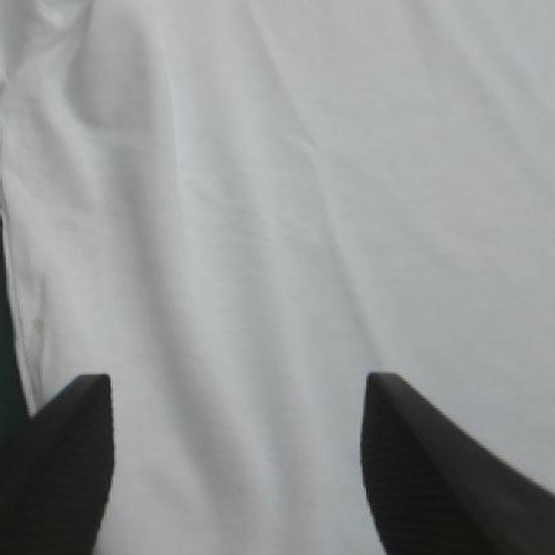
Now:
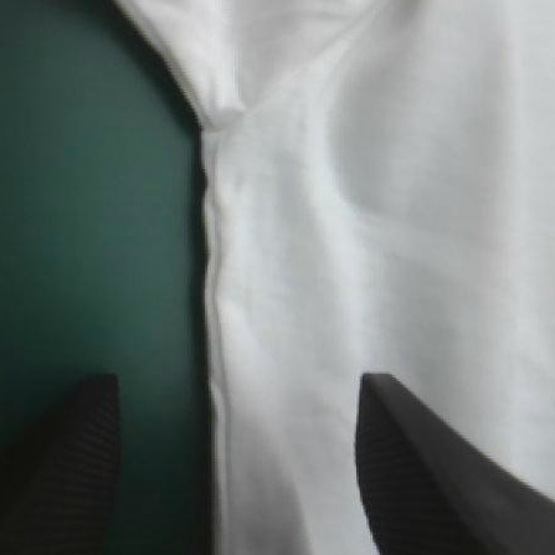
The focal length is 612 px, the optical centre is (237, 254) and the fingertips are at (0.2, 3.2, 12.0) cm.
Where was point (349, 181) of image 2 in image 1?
[77, 112]
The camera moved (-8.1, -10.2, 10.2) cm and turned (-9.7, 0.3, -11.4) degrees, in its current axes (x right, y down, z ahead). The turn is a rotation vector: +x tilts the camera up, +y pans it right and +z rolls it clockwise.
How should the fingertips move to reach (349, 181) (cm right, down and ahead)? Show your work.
Same point in image 1: (77, 112)
Lens distortion: small
Corrected for the turn = (77, 112) rotated by (9.7, -0.3, 11.4) degrees = (108, -34)
Disparity in x = 108 - 349 = -241 px
Pixels from centre = 108 - 237 = -129 px
Depth = (focal length * move right - pixels from centre * move ahead) / disparity = (612 * (-8.1) - (-129) * 10.2) / (-241) = (-4957.2 - (-1315.8)) / (-241) = -3641.4 / (-241) = 15.1 cm
Right of the camera = (x - centre x) * depth / focal length = (349 - 237) * 15.1 / 612 = 2.8 cm
Down from the camera = (y - centre y) * depth / focal length = (181 - 254) * 15.1 / 612 = -1.8 cm
From the fingertips = (right, down, depth) - fingertips = (2.8, -1.8, 15.1) - (0.2, 3.2, 12.0) = (2.6, -5.0, 3.1) cm
Between the fingers? no
